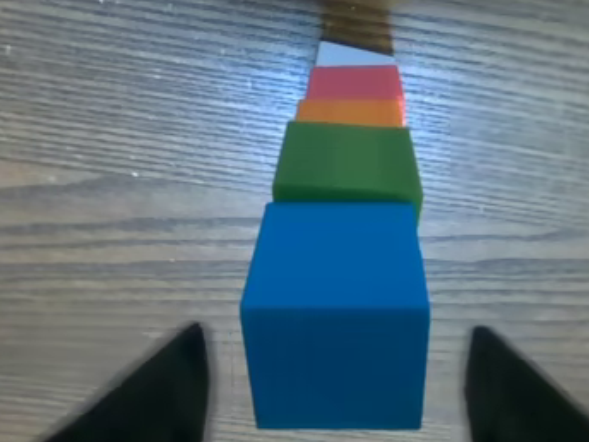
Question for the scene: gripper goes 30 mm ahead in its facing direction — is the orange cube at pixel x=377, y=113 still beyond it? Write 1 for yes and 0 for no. 1
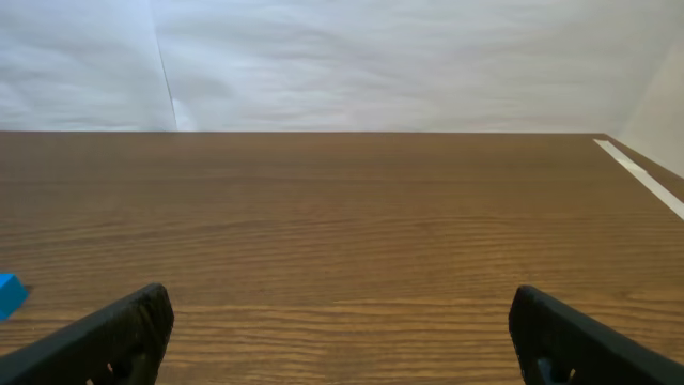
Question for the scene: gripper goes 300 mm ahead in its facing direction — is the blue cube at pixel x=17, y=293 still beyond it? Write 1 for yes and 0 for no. 0
